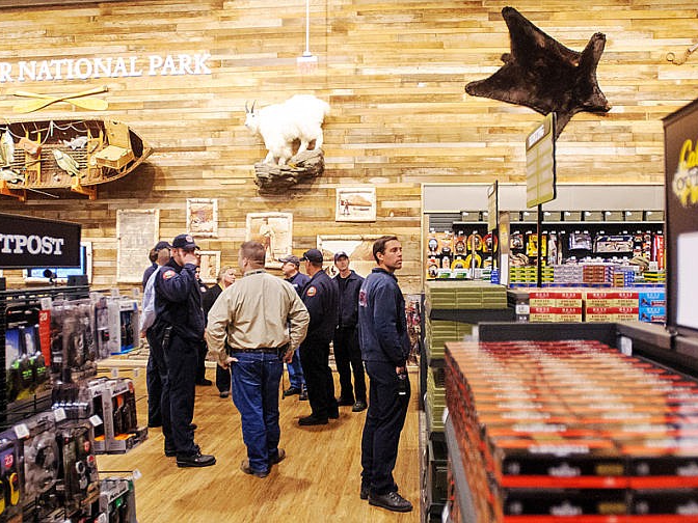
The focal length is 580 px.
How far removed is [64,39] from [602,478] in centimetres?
1050

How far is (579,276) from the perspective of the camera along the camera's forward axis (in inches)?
186

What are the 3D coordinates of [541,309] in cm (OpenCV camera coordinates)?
(110, 27, 328)

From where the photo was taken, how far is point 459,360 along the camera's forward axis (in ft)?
4.01

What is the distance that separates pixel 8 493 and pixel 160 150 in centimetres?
761

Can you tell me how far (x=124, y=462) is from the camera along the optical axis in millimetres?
4570

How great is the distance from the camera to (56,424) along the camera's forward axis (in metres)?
2.35

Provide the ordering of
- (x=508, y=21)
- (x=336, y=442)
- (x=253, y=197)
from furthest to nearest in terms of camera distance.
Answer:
1. (x=253, y=197)
2. (x=336, y=442)
3. (x=508, y=21)

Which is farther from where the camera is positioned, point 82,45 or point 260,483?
point 82,45

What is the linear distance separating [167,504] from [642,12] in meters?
8.77

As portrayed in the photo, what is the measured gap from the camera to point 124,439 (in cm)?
271

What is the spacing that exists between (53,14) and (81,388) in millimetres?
8760

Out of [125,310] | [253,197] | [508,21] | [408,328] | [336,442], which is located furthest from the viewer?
[253,197]

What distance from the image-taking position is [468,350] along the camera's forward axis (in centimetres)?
137

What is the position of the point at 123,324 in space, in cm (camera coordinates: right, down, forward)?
(-115, 32, 297)

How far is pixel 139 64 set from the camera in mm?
8979

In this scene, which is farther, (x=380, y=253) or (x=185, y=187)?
(x=185, y=187)

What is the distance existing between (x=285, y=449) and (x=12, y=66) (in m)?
8.02

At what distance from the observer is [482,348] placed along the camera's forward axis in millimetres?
1386

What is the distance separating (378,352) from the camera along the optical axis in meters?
3.67

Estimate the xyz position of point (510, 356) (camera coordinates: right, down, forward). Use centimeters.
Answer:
(35, 21, 126)

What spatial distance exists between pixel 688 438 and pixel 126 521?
2.81 m

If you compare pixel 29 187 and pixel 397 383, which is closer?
pixel 397 383
